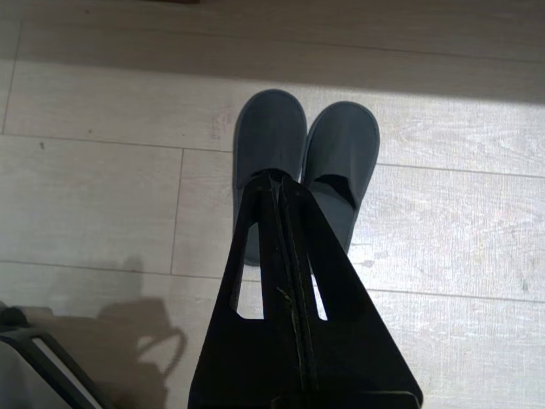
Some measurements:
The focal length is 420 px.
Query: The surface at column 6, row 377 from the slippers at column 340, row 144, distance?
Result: 497 mm
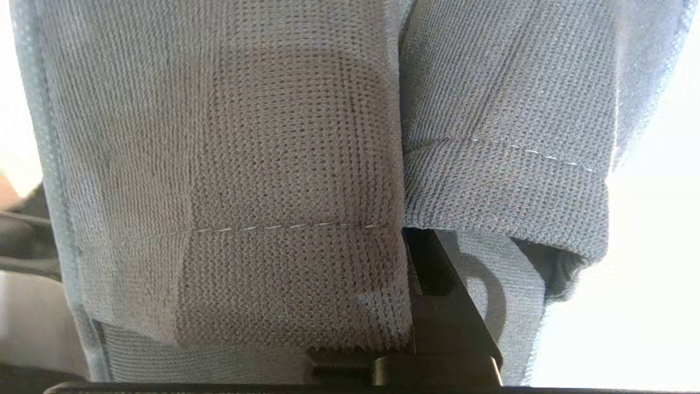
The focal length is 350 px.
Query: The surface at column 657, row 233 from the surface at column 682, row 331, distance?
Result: 195 mm
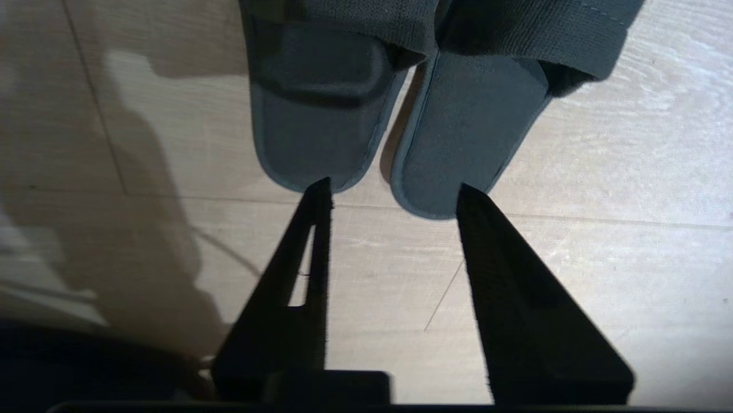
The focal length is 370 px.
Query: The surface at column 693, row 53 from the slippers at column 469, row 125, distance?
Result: 157 mm
